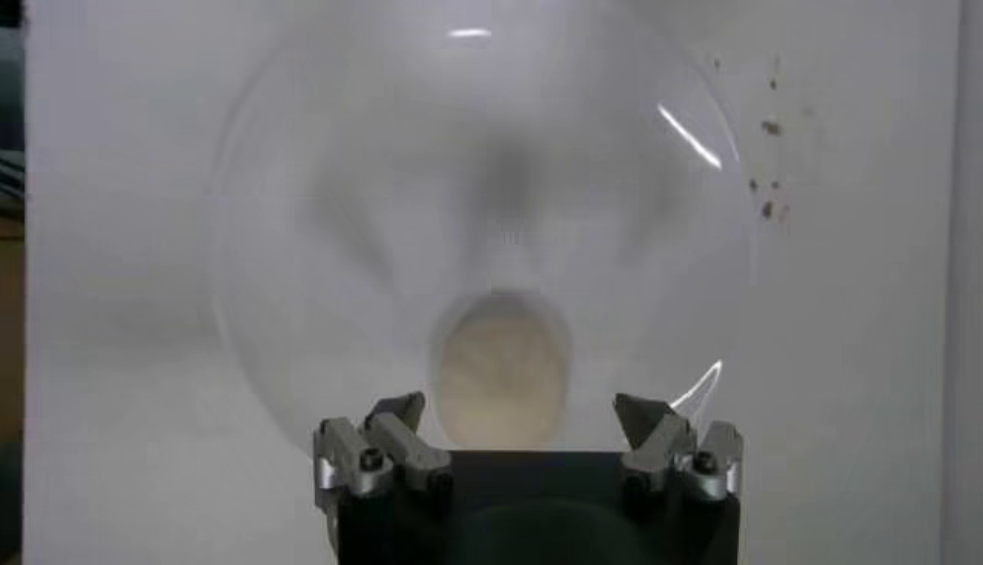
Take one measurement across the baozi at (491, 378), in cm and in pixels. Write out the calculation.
True span ≈ 8.0 cm
Endpoints: (436, 378), (565, 378)
Span in pixels = 565 - 436 = 129 px
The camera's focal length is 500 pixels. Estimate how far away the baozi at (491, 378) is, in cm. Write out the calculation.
Depth = focal length * true span / span in pixels = 500 * 8.0 / 129 = 31.0 cm
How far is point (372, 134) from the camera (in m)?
0.288
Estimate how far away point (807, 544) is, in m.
0.352
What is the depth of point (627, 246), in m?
0.323
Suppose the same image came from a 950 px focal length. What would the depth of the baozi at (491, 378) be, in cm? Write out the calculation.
Depth = focal length * true span / span in pixels = 950 * 8.0 / 129 = 58.9 cm
